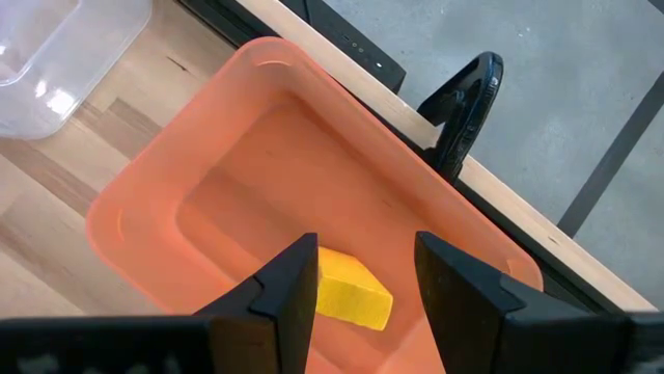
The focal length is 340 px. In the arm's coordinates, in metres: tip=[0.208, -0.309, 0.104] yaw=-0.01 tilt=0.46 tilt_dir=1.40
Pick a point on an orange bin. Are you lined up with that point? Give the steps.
Orange bin: pixel (249, 197)
Spot straight below the gripper: (340, 232)
Gap right in the image: about -0.060 m
Gap up in the image: about 0.023 m
Image right, in the arm's axes = (cos(yaw), sin(yaw)) = (cos(-0.01), sin(-0.01)) = (1.000, -0.010)
Image up, in the arm's axes = (-sin(yaw), cos(yaw)) = (0.010, 1.000)
Move = gap right * image right + gap up * image up = -0.060 * (1.000, -0.010) + 0.023 * (0.010, 1.000) = (-0.060, 0.024) m
Goal = tip + move = (0.208, -0.309) + (-0.060, 0.024) = (0.148, -0.285) m
Distance to move = sqrt((-0.060)^2 + 0.024^2) = 0.065 m
Lined up (within 0.02 m)? 0.065 >= 0.02, so no
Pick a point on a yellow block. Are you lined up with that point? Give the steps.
Yellow block: pixel (351, 291)
Spot straight below the gripper: (340, 232)
Gap right in the image: about -0.004 m
Gap up in the image: about -0.019 m
Image right, in the arm's axes = (cos(yaw), sin(yaw)) = (cos(-0.01), sin(-0.01)) = (1.000, -0.010)
Image up, in the arm's axes = (-sin(yaw), cos(yaw)) = (0.010, 1.000)
Move = gap right * image right + gap up * image up = -0.004 * (1.000, -0.010) + (-0.019) * (0.010, 1.000) = (-0.004, -0.019) m
Goal = tip + move = (0.208, -0.309) + (-0.004, -0.019) = (0.204, -0.328) m
Distance to move = sqrt((-0.004)^2 + (-0.019)^2) = 0.019 m
Lined up (within 0.02 m)? 0.019 < 0.02, so yes
